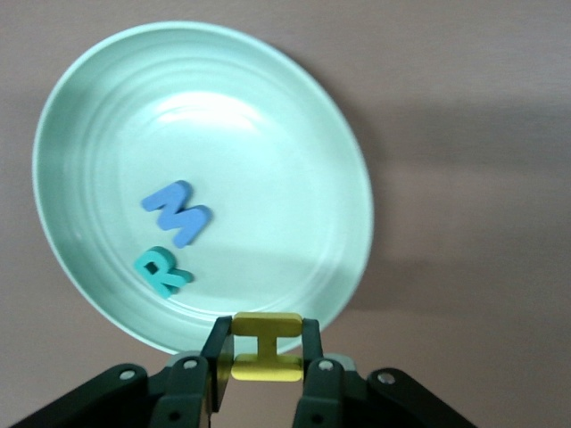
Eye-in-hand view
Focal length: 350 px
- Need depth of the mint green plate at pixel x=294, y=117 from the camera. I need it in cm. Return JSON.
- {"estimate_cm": 18.5}
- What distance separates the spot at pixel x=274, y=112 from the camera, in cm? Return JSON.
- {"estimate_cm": 18.9}
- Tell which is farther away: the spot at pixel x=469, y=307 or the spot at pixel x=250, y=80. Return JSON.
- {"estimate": "spot at pixel x=469, y=307"}
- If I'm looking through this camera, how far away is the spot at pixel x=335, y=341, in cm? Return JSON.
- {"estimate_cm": 24.0}
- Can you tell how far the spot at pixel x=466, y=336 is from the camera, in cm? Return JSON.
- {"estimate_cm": 22.2}
